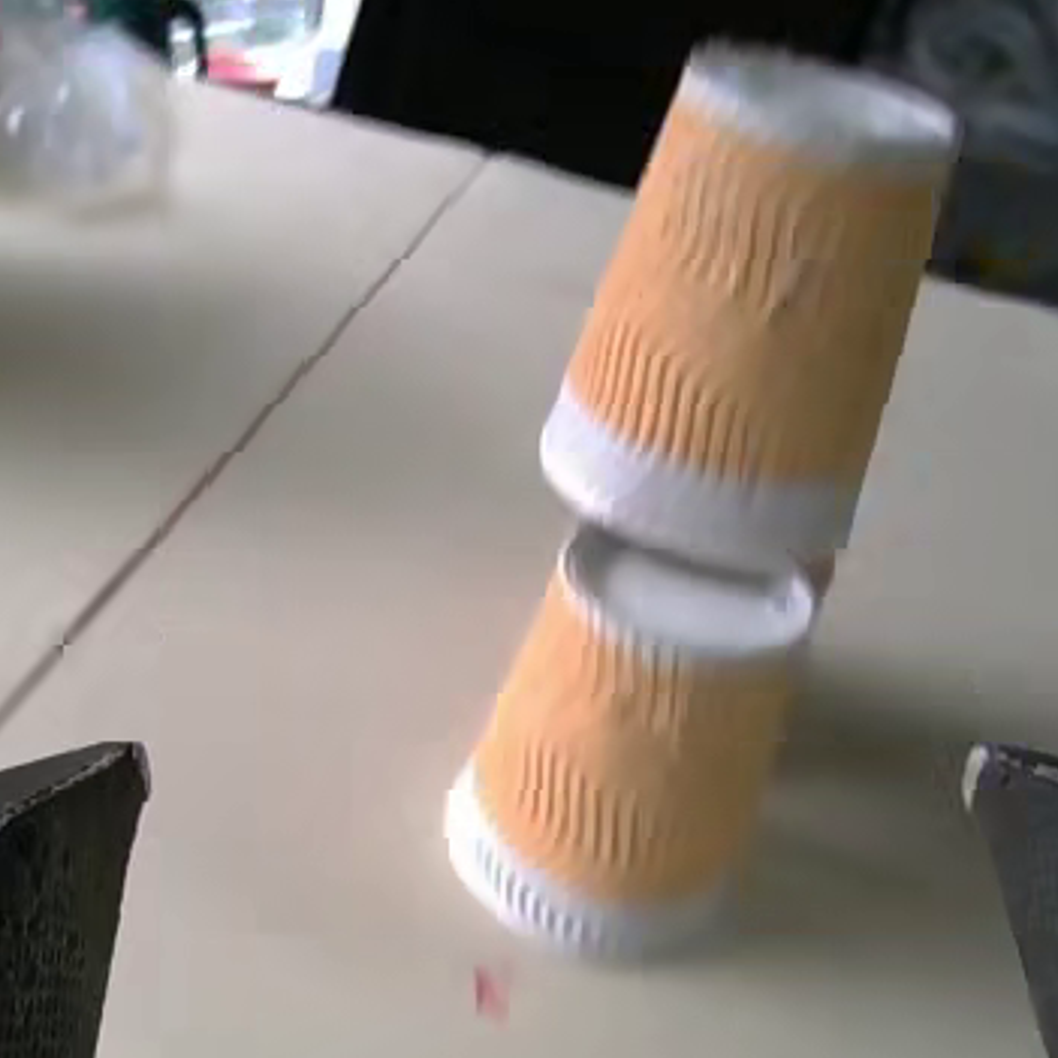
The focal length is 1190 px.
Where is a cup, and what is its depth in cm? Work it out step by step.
Location: (727, 384)
Endpoints: (676, 550), (818, 64)
Size in pixels = sqrt((818 - 676)^2 + (550 - 64)^2) = 506 px
Physical size: about 9.4 cm
Depth = focal length * physical size / size in pixels = 1190 * 9.4 / 506 = 22.1 cm
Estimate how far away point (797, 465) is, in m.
0.230
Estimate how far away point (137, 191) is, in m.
0.546
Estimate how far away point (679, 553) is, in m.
0.246
